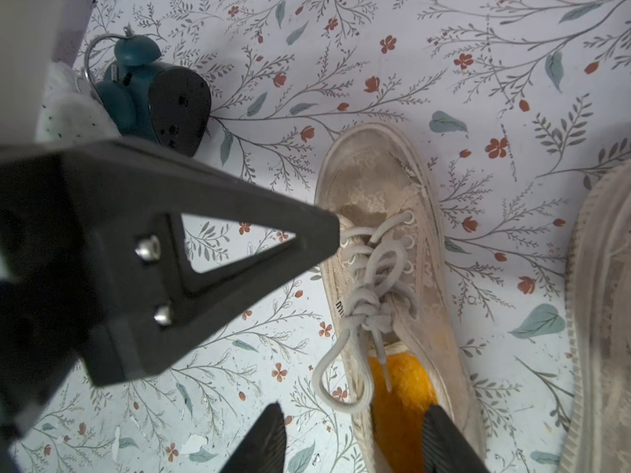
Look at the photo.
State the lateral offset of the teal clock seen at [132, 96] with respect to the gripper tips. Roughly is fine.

Left 20 centimetres

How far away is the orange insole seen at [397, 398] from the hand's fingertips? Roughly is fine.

8 centimetres

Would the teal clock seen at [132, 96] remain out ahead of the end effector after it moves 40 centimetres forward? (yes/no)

No

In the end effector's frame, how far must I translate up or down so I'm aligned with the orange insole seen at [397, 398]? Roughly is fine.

Down 6 centimetres

